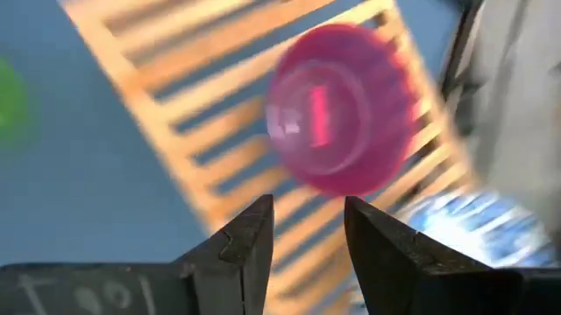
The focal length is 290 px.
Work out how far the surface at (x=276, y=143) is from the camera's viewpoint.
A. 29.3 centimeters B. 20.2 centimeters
B. 20.2 centimeters
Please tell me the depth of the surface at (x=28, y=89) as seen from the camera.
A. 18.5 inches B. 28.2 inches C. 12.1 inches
C. 12.1 inches
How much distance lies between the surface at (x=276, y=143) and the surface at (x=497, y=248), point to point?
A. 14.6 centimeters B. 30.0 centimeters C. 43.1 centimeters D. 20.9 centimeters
D. 20.9 centimeters
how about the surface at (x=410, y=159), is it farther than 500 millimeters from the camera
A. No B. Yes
A. No
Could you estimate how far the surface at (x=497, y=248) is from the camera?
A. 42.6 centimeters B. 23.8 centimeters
B. 23.8 centimeters
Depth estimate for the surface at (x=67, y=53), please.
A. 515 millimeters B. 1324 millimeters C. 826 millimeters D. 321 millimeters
D. 321 millimeters
